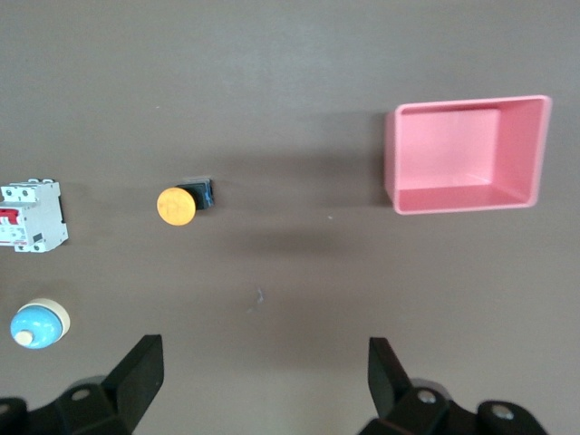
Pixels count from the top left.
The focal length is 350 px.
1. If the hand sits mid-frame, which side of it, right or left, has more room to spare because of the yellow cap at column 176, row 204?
right
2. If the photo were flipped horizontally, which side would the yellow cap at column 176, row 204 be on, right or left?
right
